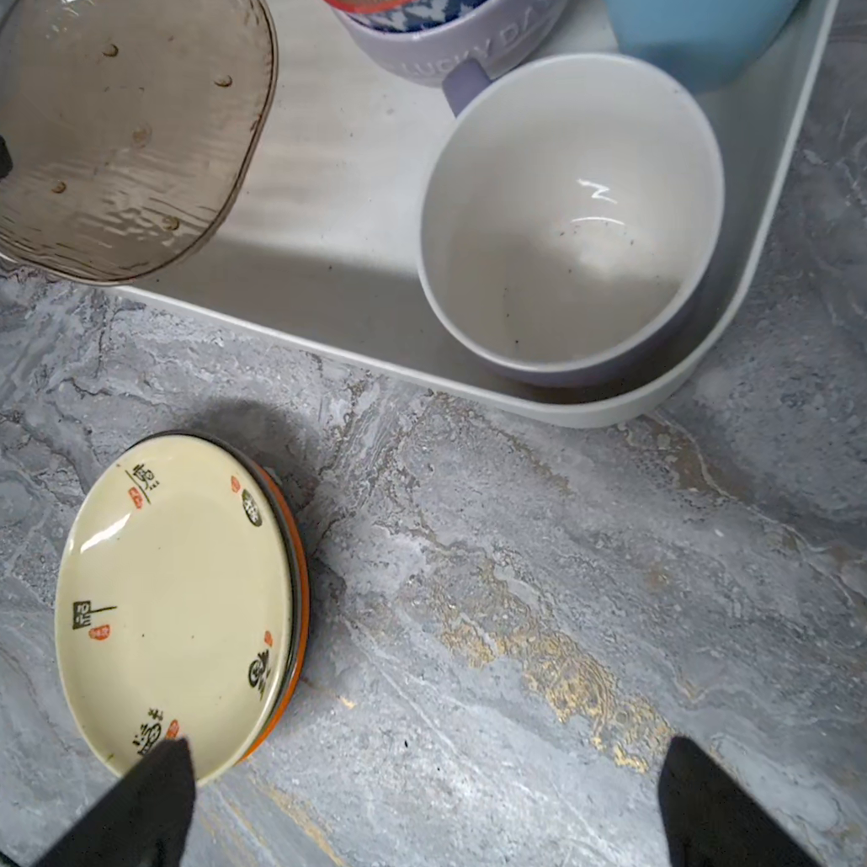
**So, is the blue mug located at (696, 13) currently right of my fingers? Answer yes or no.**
Yes

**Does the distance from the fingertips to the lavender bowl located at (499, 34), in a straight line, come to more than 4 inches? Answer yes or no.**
Yes

